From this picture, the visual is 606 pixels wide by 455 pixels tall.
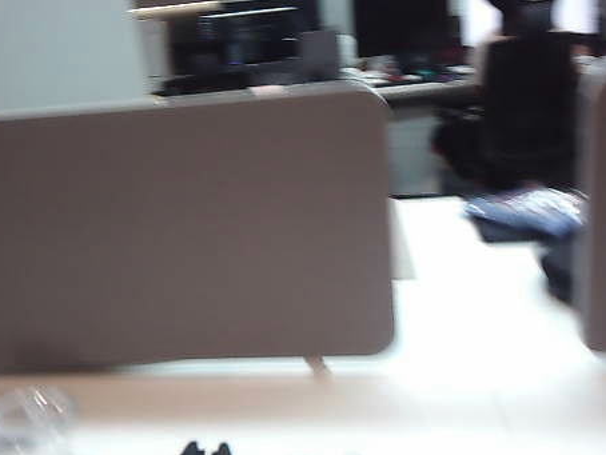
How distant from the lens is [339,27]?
4412 millimetres

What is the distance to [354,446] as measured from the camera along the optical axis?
0.629 meters

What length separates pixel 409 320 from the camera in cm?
87.8

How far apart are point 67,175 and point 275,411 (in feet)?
1.192

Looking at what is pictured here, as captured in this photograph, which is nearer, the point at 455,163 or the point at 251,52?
the point at 455,163

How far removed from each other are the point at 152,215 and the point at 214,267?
0.095 meters

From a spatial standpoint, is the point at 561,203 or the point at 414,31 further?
the point at 414,31

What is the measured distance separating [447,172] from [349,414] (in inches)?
135.30

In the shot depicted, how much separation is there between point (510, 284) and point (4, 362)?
29.39 inches

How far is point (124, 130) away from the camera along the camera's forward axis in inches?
26.31

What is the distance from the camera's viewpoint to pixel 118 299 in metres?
0.745

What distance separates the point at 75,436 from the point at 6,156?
33.1 cm

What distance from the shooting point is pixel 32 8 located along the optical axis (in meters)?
2.062

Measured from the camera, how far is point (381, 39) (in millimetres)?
3837

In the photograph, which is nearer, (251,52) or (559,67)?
(559,67)

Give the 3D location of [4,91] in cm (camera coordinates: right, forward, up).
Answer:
(-102.9, 205.3, 47.0)

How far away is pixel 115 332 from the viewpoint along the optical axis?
763mm

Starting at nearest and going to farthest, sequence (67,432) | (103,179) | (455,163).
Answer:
1. (67,432)
2. (103,179)
3. (455,163)

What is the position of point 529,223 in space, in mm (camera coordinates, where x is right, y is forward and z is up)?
(413, 1140, 7)

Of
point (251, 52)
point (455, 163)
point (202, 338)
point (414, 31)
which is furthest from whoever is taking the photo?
point (251, 52)

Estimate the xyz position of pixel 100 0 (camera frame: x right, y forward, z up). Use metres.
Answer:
(-0.742, 2.205, 0.833)

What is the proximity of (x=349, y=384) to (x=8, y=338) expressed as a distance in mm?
446

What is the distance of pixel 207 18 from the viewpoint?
155.72 inches
